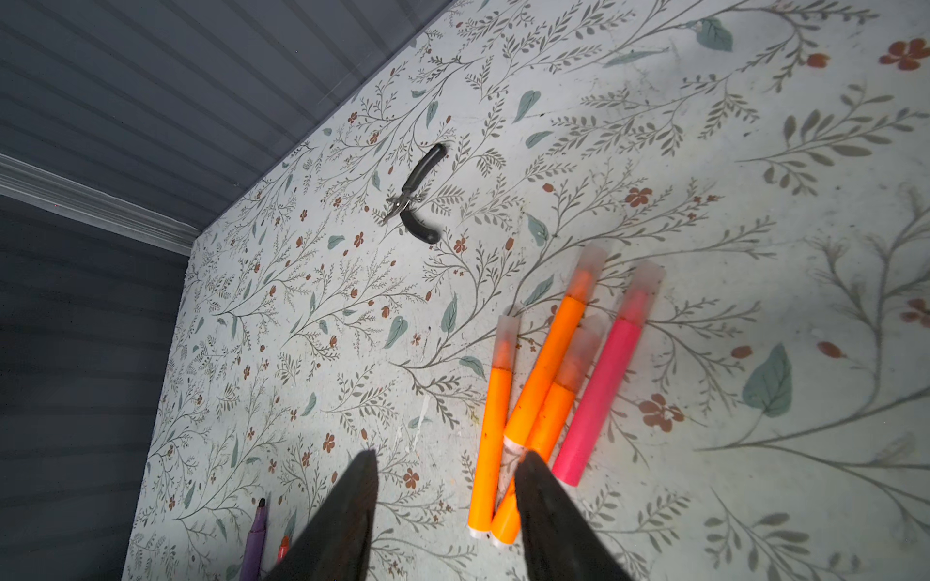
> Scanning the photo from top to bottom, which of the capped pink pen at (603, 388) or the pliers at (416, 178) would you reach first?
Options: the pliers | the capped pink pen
the pliers
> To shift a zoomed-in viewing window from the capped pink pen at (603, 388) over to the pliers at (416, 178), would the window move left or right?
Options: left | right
left
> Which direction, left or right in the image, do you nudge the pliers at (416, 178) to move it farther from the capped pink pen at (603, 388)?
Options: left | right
left
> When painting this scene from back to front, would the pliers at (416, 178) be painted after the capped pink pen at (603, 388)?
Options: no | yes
no
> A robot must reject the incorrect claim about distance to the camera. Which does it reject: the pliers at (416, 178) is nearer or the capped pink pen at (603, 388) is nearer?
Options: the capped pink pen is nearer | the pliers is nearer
the pliers is nearer
